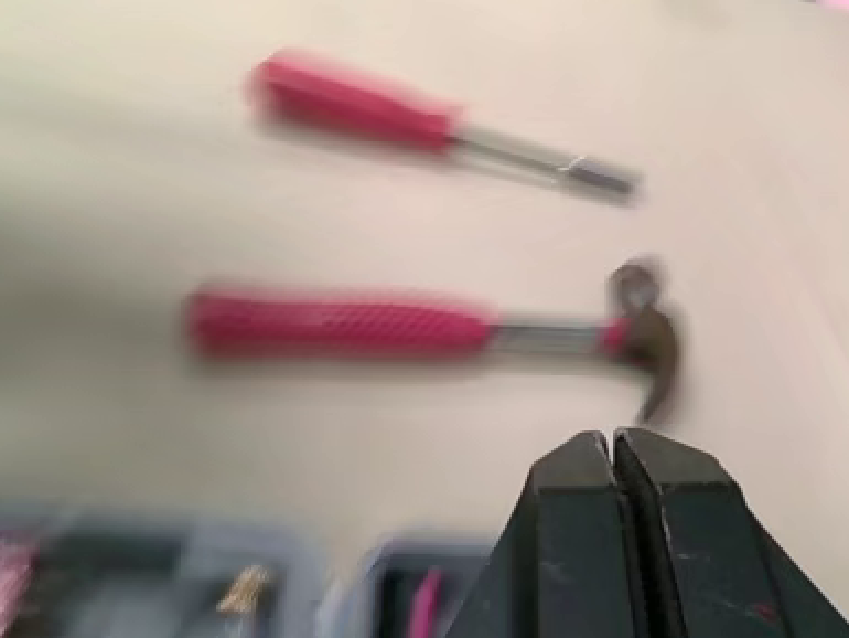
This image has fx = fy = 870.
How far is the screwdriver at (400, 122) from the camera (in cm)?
37.2
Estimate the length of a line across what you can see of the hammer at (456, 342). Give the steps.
Actual size ≈ 17.0 cm
Edge pixels: (192, 342), (678, 342)
Size in the image = 678 - 192 = 486 px
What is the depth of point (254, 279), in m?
0.305
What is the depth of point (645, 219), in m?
0.390
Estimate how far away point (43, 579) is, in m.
0.207
